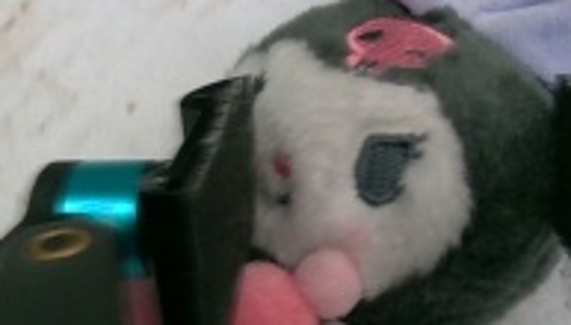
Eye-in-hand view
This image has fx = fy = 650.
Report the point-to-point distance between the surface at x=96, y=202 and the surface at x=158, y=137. 7.3cm.
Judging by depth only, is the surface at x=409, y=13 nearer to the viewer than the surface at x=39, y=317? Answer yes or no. No.
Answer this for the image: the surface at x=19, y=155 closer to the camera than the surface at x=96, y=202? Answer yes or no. No.
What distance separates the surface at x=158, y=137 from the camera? 15.8cm.
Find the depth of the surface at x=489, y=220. 9.5cm.
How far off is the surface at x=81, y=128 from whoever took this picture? 16.2cm.
